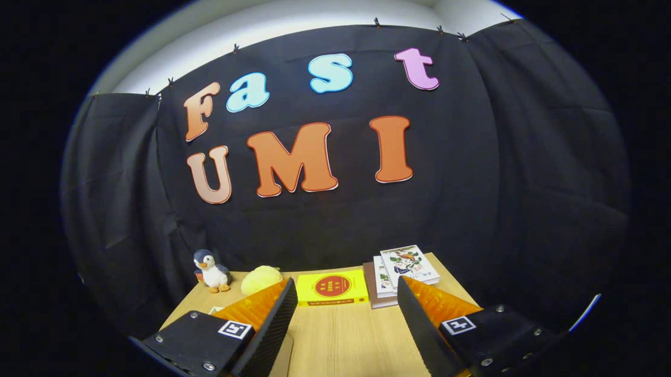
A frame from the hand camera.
distance camera to the yellow soft toy @ <260, 279> (mm)	596
3D dist the yellow book @ <331, 288> to the spot at <445, 249> (mm)	605
the yellow book @ <331, 288> vs the wooden table @ <344, 348> closest	wooden table
the penguin plush @ <211, 271> to the yellow soft toy @ <260, 279> dist (mm)	274
camera range to the spot at <189, 277> (mm)	881
the penguin plush @ <211, 271> distance to camera (mm)	653
